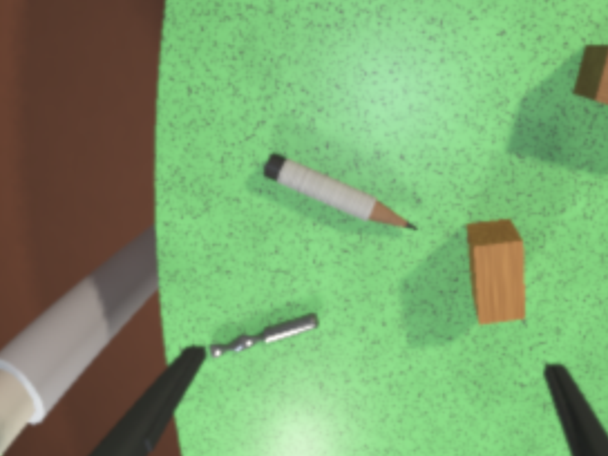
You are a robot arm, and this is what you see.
| the block @ (497, 271) depth (from camera) | 298 millimeters |
| point (434, 412) range from camera | 400 millimeters |
| farther-by point (52, 95) vs point (454, 121) | 1102 millimeters |
